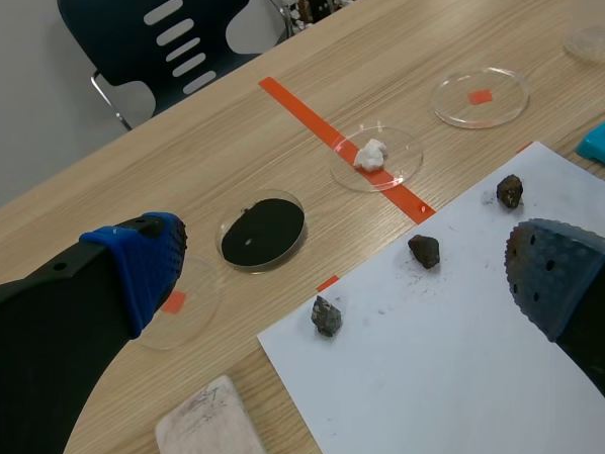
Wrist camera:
Question: So how far away from us is pixel (116, 330) in this picture?
Answer: The camera is separated from pixel (116, 330) by 8.7 cm.

Question: Could you figure out which of pixel (600, 310) and pixel (255, 205) is farther away?
Answer: Of pixel (600, 310) and pixel (255, 205), the camera is farther from pixel (255, 205).

Question: Between pixel (527, 304) and pixel (100, 399), what's closest to the camera?
Answer: Between pixel (527, 304) and pixel (100, 399), the one that comes first in depth is pixel (527, 304).

Question: How much is the distance from pixel (527, 304) to pixel (478, 418)?
Answer: The distance separating pixel (527, 304) and pixel (478, 418) is roughly 18.1 cm.

Question: In this picture, how far from the camera is pixel (478, 418)?
Answer: The distance between the lens and pixel (478, 418) is 24.1 cm.

Question: Checking: how far is pixel (107, 239) from my camera right now?
Answer: Pixel (107, 239) appears at a camera distance of 8.7 cm.

